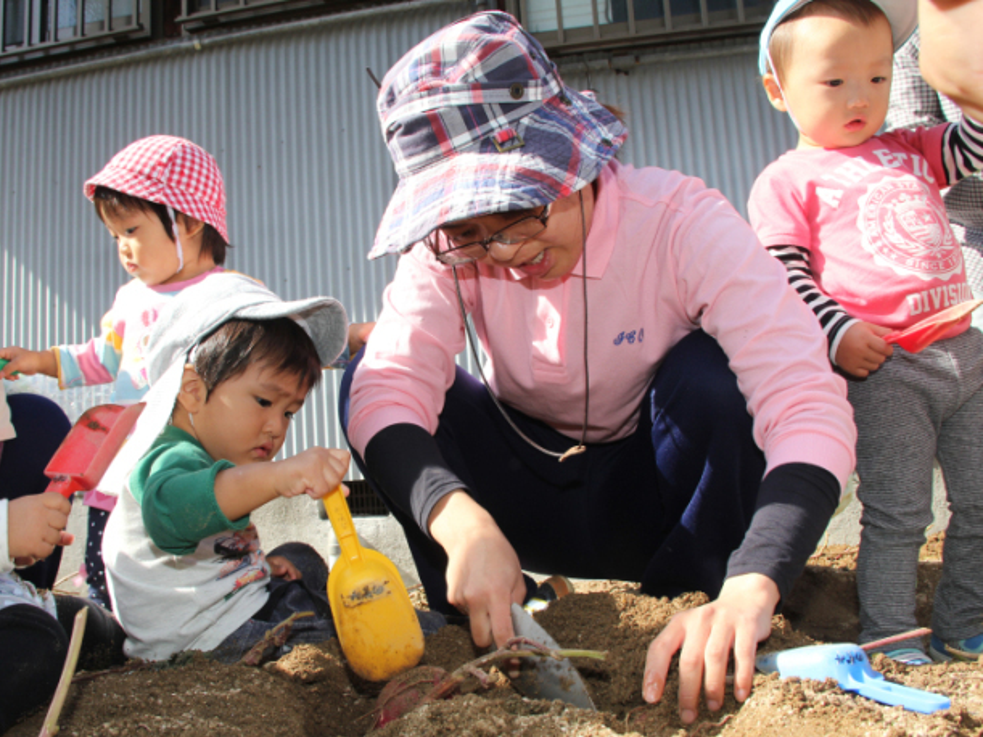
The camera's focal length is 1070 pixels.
quick check: the gray cap or the plaid bucket hat at (485, 131) closer to cam? -> the plaid bucket hat
Estimate the camera's range to the yellow plastic shovel at (369, 604). No need to be exact. Write numbers in words. -> one hundred fifteen centimetres
Distance, the plaid bucket hat at (485, 131) to the yellow plastic shovel at (369, 604)? No need to be exact. Write numbers in words. -> fifty-three centimetres
Which of the two, the pink gingham hat at (168, 177) or the eyeglasses, is further from the camera? -> the pink gingham hat
How far into the scene is the spot at pixel (830, 31), counting from the camera? No need to be exact. Write numbers in words. -> one hundred forty-six centimetres
depth of the spot at pixel (723, 4)
No need to be exact. Write numbers in words. -> two hundred sixty-two centimetres
